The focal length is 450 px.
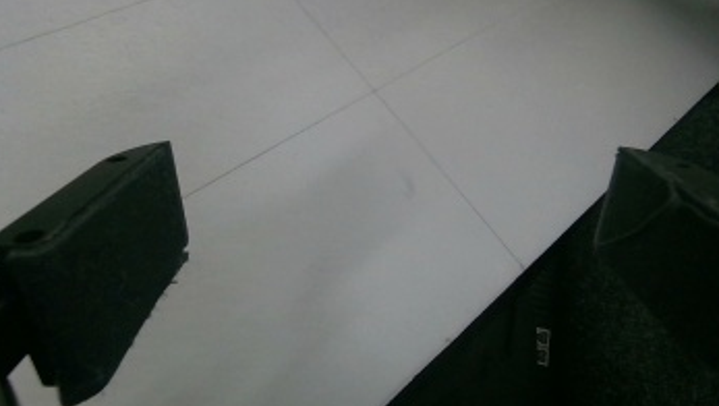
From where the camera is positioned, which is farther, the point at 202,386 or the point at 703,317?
the point at 202,386

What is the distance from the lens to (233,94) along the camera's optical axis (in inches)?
7.61

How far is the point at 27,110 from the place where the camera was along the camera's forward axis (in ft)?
0.551

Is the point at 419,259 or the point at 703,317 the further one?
the point at 419,259

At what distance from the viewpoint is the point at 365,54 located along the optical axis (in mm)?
221

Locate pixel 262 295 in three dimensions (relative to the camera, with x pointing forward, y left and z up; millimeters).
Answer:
(163, 35, -34)

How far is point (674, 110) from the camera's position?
26.4 cm

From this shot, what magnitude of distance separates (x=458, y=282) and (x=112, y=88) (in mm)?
162

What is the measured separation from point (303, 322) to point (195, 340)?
0.122ft

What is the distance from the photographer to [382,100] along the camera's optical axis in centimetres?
21.2

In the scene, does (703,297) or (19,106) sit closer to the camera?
(703,297)

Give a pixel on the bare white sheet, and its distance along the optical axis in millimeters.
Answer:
[315,81], 207 millimeters

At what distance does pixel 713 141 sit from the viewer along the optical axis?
0.809 feet

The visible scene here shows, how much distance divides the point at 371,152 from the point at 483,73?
8.4 cm

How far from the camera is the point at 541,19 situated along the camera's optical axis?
0.265 m

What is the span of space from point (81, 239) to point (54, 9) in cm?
17.7

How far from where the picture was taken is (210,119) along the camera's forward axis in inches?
7.32

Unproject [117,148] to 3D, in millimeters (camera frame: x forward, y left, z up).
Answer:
(171, 93, 21)
